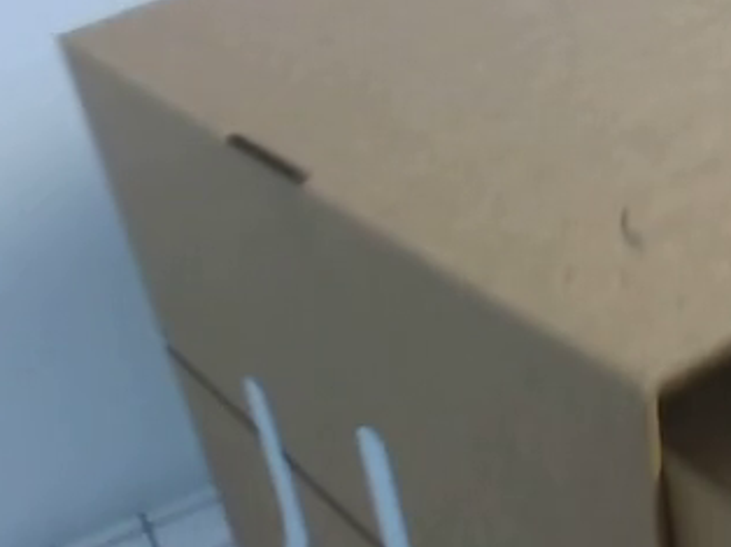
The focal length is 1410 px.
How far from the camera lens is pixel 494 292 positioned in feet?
0.97

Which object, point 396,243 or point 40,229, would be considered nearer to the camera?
point 396,243

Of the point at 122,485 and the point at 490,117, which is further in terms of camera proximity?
the point at 122,485

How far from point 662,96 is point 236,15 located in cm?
17.9

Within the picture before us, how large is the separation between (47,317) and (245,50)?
0.25 meters

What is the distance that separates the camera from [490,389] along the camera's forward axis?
0.31 metres

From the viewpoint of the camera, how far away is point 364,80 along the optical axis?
1.330ft

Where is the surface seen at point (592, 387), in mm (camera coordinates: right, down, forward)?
(44, 22, 273)

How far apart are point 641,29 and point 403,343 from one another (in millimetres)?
117

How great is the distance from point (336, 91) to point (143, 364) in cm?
31.3

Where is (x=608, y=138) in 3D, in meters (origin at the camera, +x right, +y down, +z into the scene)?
(0.059, -0.033, 0.339)

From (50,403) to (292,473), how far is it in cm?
22.9

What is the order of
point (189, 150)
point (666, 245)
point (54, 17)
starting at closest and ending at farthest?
point (666, 245)
point (189, 150)
point (54, 17)

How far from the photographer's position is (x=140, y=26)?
1.623ft

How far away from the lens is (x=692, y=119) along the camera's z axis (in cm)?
33.7

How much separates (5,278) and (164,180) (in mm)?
220

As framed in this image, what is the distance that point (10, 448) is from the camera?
2.241 ft

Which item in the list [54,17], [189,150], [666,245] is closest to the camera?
[666,245]

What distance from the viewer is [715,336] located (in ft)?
0.85

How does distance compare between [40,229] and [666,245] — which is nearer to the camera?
[666,245]

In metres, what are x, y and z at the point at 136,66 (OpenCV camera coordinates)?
(-0.072, -0.066, 0.457)

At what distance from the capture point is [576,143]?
340mm

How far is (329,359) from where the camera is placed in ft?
1.30
